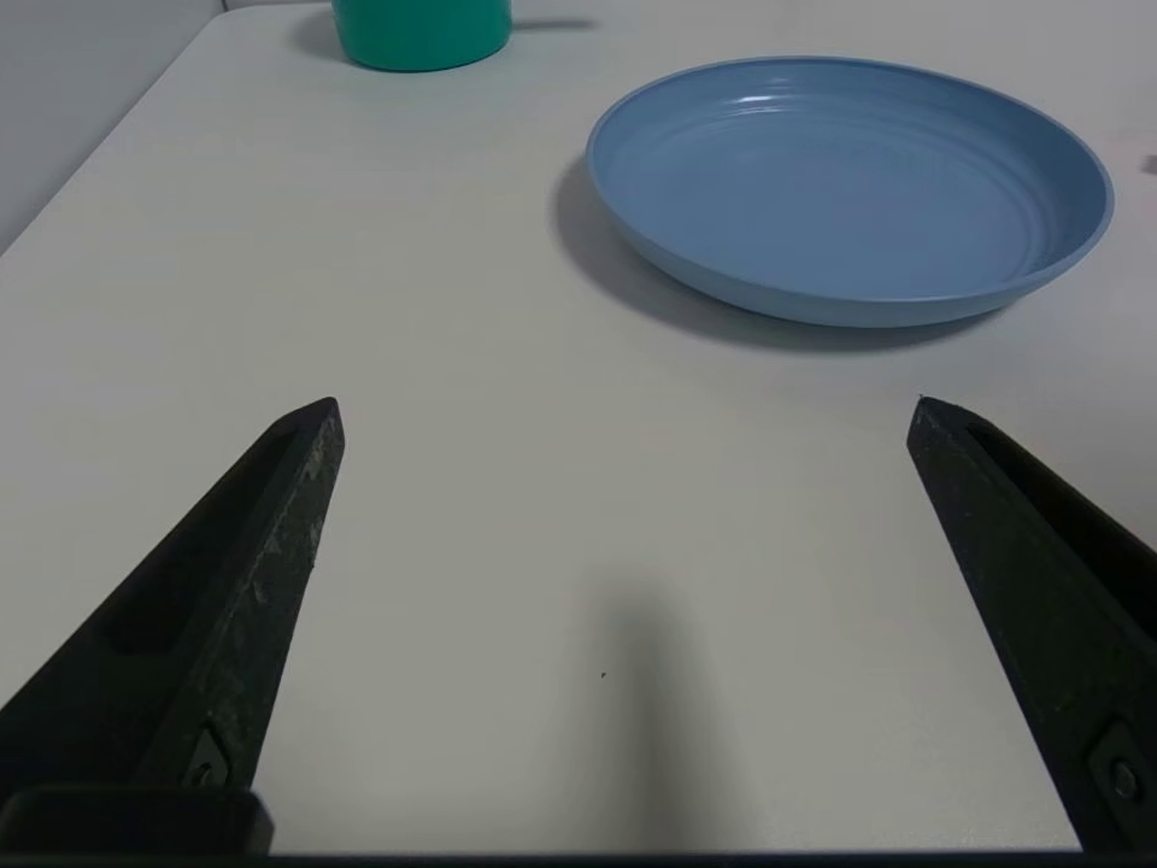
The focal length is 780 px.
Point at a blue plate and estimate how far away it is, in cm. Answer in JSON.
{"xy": [844, 191], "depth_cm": 32.7}
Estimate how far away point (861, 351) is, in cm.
26.4
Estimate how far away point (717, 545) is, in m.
0.210
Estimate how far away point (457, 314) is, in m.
0.286
